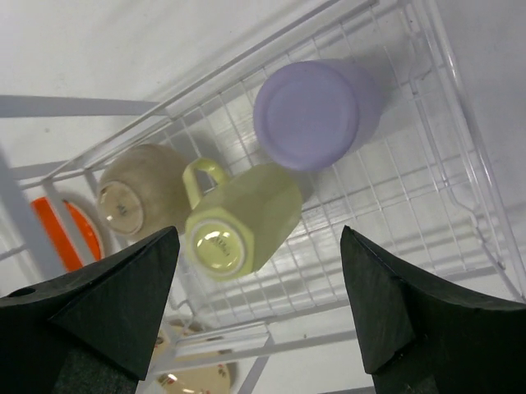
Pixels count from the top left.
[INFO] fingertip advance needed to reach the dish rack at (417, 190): 14 cm.
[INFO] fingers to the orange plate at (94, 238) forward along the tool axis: 18 cm.
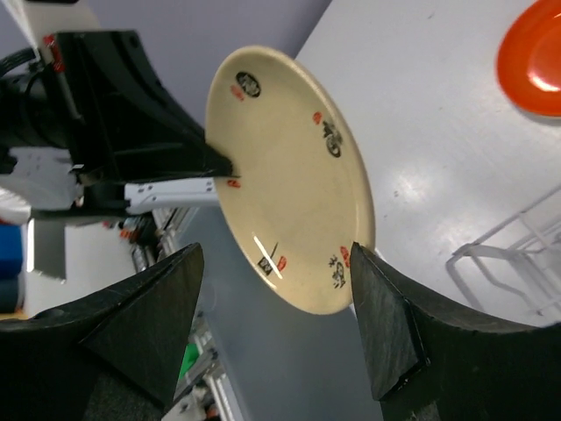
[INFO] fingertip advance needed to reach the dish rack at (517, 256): 15 cm.
